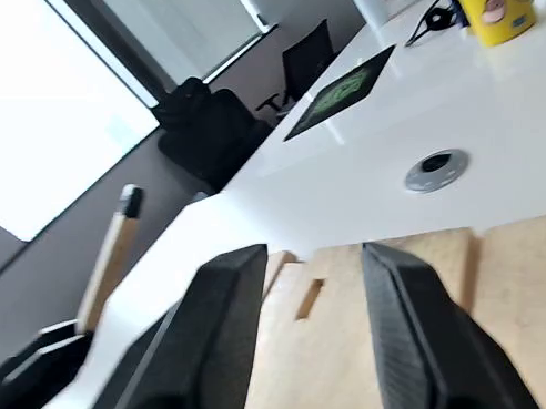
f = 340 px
(1) Could you estimate how far pixel x=304, y=316 is from the camera? Give it in m.
Solution: 0.23m
(2) Based on this photo, what's the distance between pixel x=99, y=293 and pixel x=311, y=98? Give it in m.
Solution: 0.83m
(3) Say whether pixel x=99, y=293 sits closer to the lens than pixel x=397, y=84 does. (yes/no)
Solution: Yes
(4) Checking: how far is pixel x=475, y=296 from pixel x=397, y=84? Give it in m.
Solution: 0.49m
(5) Is it the case that pixel x=447, y=64 is closer to the camera than pixel x=475, y=296? (yes/no)
Solution: No
(6) Please tell me the depth of pixel x=311, y=98 as seen from the camera. Give it in m.
Solution: 0.96m
